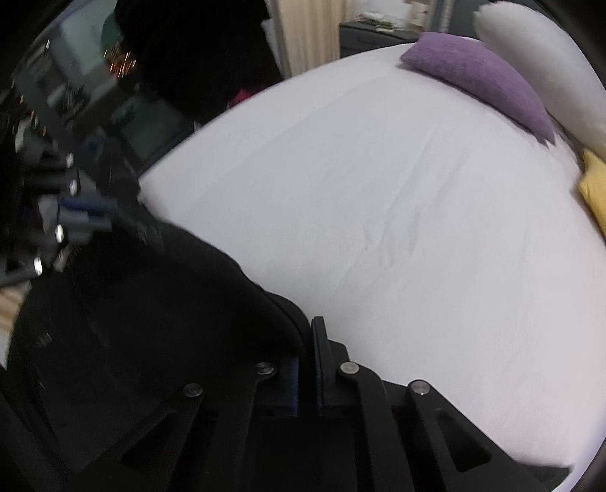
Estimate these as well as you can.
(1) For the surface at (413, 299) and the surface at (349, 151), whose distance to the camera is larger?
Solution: surface at (349, 151)
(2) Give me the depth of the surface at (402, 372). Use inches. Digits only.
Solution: 6.1
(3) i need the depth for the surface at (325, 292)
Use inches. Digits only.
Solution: 7.3
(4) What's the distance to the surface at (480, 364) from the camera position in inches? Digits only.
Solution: 5.7
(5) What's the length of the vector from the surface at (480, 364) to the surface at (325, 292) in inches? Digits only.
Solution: 6.2
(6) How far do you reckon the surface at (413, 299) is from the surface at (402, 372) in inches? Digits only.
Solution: 2.4
